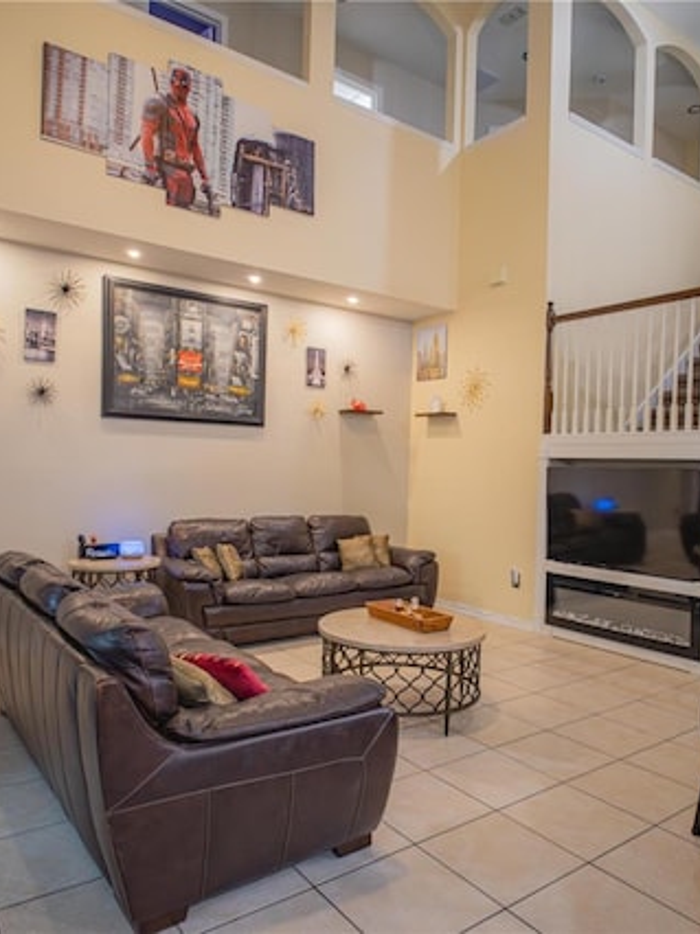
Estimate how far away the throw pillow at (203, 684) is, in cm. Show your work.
Edges: (171, 657), (225, 705)
True span ≈ 24.1 cm
Span in the image = √((225 - 171)² + (705 - 657)²) = 72 px
Focal length ≈ 690 px
Distance from the camera = focal length × true span / span in the image = 690 × 24.1 / 72 = 231.0 cm
